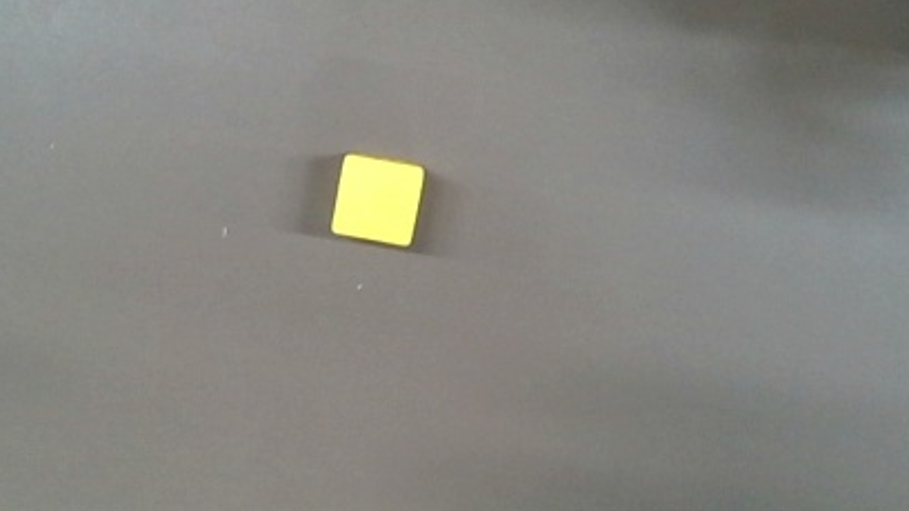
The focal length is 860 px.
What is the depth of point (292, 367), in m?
0.60
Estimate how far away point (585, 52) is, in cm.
55.7
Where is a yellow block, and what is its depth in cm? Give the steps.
Location: (381, 189)
Edges: (339, 193), (418, 207)
Span in pixels = √((418 − 339)² + (207 − 193)²) = 80 px
Physical span ≈ 5.0 cm
Depth = focal length × physical span / span in pixels = 860 × 5.0 / 80 = 53.8 cm
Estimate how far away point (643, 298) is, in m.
0.58
